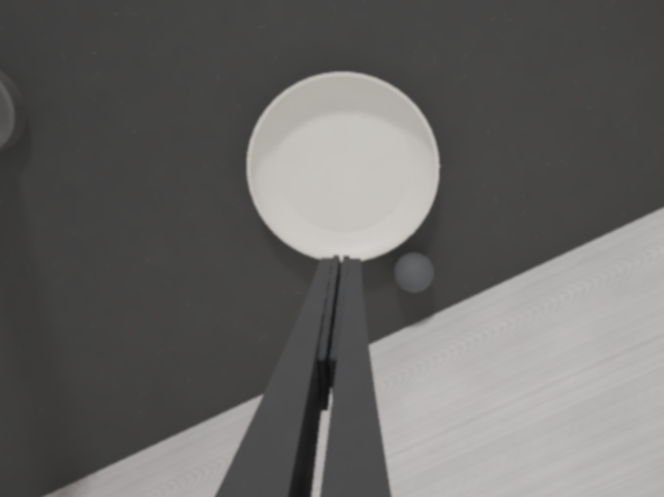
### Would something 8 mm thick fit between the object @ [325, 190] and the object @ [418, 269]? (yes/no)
Yes.

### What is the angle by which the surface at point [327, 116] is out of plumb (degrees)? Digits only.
90

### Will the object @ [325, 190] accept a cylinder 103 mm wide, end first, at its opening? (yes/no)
Yes.

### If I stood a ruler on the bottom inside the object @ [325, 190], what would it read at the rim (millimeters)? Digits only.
21

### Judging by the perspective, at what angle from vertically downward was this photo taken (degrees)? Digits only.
19

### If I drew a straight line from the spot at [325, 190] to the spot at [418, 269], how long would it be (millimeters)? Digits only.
130

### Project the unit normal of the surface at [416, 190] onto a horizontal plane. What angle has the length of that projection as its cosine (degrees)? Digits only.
66

